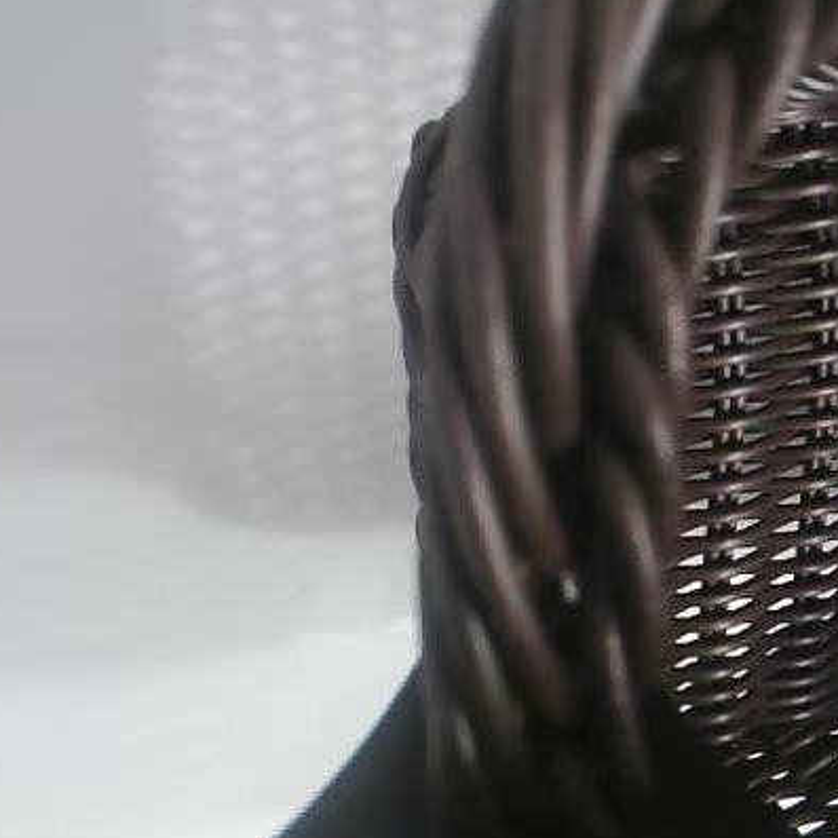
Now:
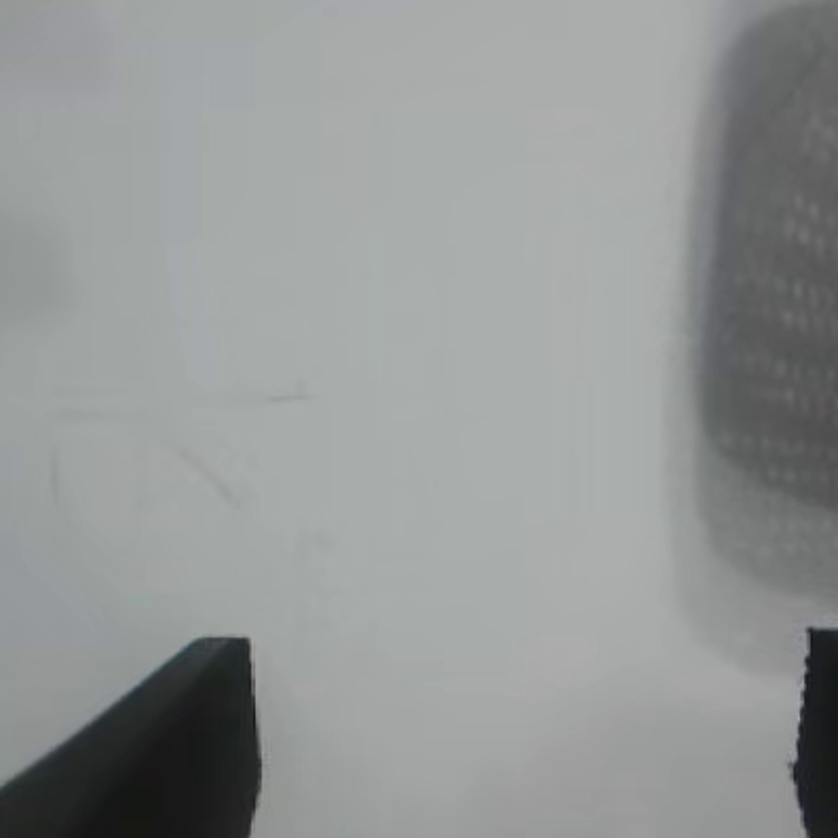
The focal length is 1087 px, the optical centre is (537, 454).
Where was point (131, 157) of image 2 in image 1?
out of view
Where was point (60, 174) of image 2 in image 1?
out of view
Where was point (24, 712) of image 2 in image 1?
out of view
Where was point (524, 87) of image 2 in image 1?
out of view
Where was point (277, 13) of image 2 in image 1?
out of view
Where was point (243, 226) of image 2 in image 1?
out of view
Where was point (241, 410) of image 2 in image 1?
out of view
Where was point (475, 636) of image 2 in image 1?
out of view
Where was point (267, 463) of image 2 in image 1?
out of view
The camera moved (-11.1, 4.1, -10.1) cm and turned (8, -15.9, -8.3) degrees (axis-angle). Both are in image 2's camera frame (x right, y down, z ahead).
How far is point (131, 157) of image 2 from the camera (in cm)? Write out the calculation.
Match in image 1: out of view, so can't triangulate
Estimated depth ~ 31.5 cm
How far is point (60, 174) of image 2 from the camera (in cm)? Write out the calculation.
Match in image 1: out of view, so can't triangulate
Estimated depth ~ 31.5 cm
